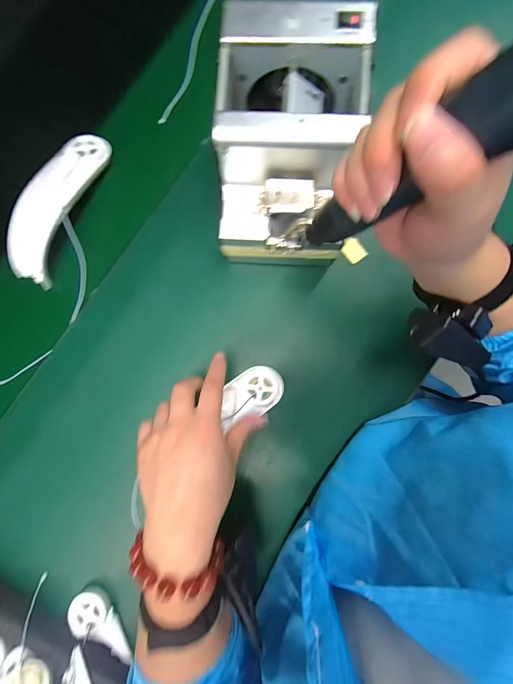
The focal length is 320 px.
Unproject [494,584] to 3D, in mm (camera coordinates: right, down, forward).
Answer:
(122, 125, 167)

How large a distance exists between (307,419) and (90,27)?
4.283 ft

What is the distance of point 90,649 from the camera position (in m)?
0.358

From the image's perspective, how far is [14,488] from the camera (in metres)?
0.385

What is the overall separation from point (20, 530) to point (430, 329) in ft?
1.635

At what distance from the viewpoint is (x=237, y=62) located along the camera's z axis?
27.7cm

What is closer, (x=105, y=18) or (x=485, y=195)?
(x=485, y=195)

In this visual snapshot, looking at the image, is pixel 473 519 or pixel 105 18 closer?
pixel 473 519

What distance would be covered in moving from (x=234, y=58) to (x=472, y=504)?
0.390 meters

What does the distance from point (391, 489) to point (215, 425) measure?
0.548ft

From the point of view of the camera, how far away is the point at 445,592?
16.2 cm

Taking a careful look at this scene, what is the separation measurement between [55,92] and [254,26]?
1097 mm

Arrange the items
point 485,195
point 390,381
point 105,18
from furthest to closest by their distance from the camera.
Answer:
point 105,18 → point 390,381 → point 485,195

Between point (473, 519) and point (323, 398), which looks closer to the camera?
point (473, 519)

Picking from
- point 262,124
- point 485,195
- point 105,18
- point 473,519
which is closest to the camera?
point 485,195

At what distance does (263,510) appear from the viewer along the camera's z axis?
14.96 inches

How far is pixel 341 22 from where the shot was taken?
25.3cm

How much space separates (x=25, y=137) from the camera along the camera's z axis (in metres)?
0.986

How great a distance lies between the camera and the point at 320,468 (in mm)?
383

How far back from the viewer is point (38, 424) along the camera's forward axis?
15.35 inches

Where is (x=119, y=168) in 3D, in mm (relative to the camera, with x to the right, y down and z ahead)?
(-182, -231, 417)

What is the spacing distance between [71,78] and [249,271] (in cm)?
112.0

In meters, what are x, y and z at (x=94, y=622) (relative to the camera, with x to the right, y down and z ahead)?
(-0.183, 0.317, 0.359)
